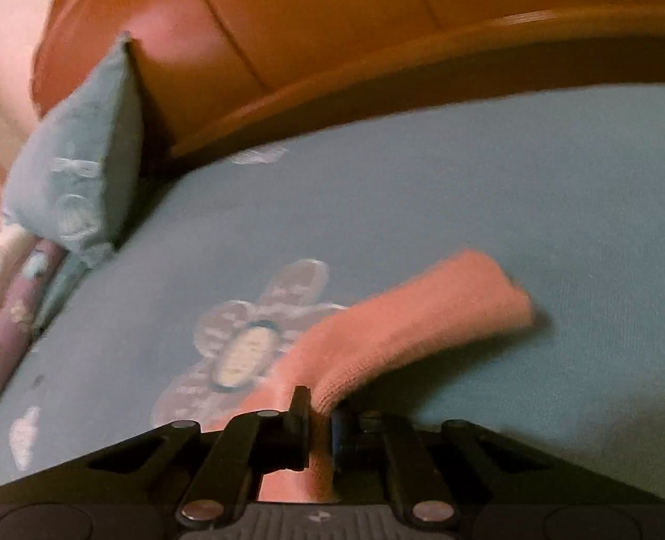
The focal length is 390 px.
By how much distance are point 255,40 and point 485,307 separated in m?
0.441

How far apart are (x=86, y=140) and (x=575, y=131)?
67.6cm

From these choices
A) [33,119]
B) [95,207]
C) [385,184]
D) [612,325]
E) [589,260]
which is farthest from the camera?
[33,119]

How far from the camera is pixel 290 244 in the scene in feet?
1.011

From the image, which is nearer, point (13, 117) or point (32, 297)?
point (32, 297)

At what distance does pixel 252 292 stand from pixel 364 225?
9.6 cm

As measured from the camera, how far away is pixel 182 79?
52.9 centimetres

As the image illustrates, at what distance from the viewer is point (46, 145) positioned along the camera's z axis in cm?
56.7

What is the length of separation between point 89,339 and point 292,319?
32.4 centimetres

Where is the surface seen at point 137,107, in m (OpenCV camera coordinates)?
(-0.337, -0.295, 0.586)

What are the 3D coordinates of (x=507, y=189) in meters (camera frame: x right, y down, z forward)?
(0.110, -0.053, 0.226)

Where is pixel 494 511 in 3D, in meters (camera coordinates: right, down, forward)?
(0.027, 0.038, 0.050)

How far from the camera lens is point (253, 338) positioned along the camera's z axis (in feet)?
0.819

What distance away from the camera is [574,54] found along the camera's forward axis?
0.237 m

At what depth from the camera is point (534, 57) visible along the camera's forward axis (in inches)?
10.22

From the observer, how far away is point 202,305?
316 millimetres

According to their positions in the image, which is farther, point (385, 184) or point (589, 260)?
point (385, 184)

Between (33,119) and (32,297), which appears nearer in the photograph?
(32,297)

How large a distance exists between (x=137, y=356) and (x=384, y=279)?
23.8 centimetres

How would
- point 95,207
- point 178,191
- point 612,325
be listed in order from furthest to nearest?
point 178,191 > point 95,207 > point 612,325

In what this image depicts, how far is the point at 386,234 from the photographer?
25.5 centimetres

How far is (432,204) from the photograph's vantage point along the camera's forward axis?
0.252 m

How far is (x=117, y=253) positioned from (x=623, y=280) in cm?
67.6
